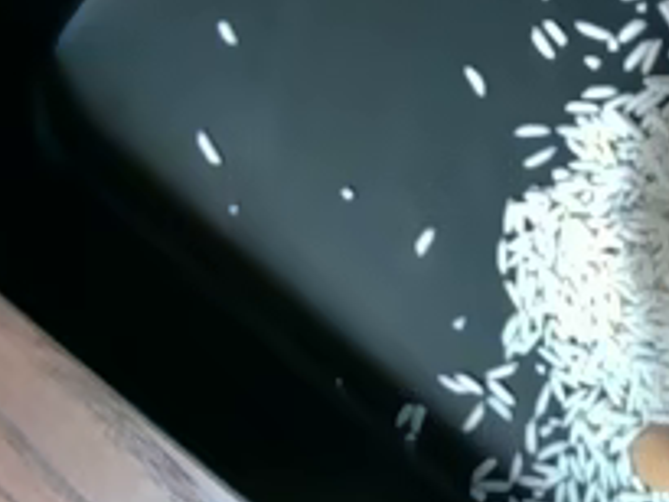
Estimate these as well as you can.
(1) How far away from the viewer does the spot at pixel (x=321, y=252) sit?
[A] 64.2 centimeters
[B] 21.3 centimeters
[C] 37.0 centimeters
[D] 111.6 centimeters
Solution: B
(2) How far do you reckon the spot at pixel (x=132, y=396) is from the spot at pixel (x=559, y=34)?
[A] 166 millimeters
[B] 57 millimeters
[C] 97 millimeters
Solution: C
